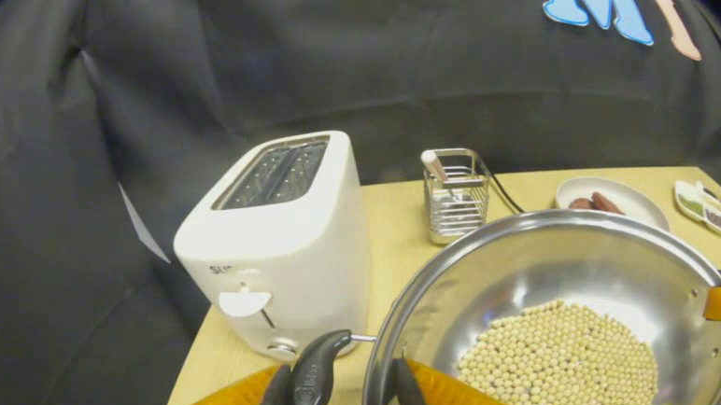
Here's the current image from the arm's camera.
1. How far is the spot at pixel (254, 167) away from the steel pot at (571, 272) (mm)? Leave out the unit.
331
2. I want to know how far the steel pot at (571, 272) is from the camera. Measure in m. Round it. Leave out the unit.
0.22
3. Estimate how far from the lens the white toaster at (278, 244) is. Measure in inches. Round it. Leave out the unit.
7
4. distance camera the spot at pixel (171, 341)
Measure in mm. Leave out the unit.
508
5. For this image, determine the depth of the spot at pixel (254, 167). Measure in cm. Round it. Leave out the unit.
29
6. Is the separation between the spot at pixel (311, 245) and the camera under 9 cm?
No
